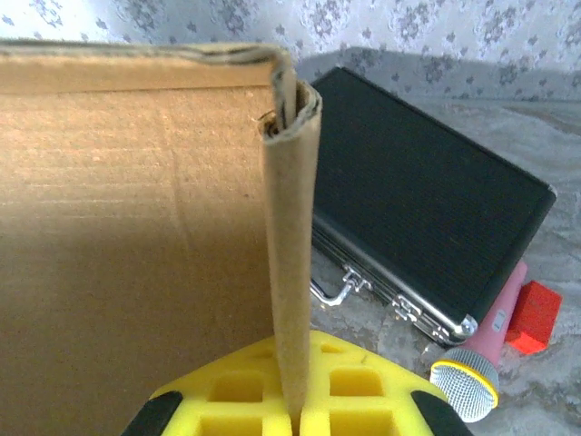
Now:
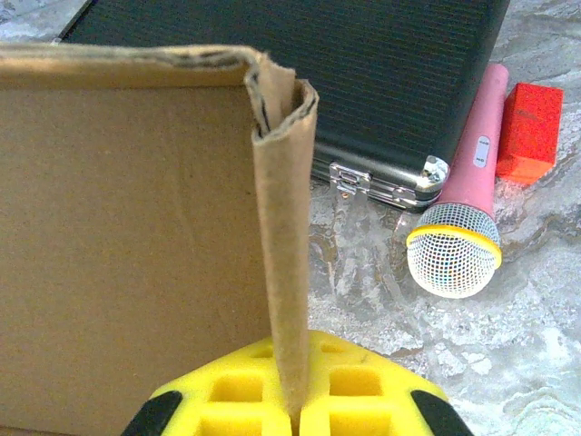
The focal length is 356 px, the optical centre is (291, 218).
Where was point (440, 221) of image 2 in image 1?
[462, 360]
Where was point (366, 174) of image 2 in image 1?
[419, 310]
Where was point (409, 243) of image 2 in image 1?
[434, 368]
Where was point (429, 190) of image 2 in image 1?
[460, 336]
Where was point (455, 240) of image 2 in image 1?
[469, 377]
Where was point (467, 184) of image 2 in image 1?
[485, 340]
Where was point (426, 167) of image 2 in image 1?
[464, 321]
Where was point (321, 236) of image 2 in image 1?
[368, 339]
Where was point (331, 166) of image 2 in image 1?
[397, 296]
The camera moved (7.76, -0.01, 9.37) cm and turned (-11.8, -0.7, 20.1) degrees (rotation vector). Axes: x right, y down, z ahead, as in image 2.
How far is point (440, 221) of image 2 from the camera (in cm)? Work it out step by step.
Same point in image 1: (462, 360)
Lens distortion: small
Without the rotation = (462, 360) rotated by (11.8, 0.7, -20.1) degrees = (485, 218)
Parallax in x = 485 - 440 = 45 px
Pixels from centre = 485 - 291 = 194 px
Depth = (focal length × move right - pixels from centre × move ahead) / parallax = (356 × 7.76 - 194 × 9.37) / 45 = (2762.56 - 1817.78) / 45 = 944.78 / 45 = 21.0 cm
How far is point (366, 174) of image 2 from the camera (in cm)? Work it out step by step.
Same point in image 1: (419, 310)
Lens distortion: small
Without the rotation = (419, 310) rotated by (11.8, 0.7, -20.1) degrees = (432, 187)
Parallax in x = 432 - 366 = 66 px
Pixels from centre = 432 - 291 = 141 px
Depth = (focal length × move right - pixels from centre × move ahead) / parallax = (356 × 7.76 - 141 × 9.37) / 66 = (2762.56 - 1321.17) / 66 = 1441.39 / 66 = 21.8 cm
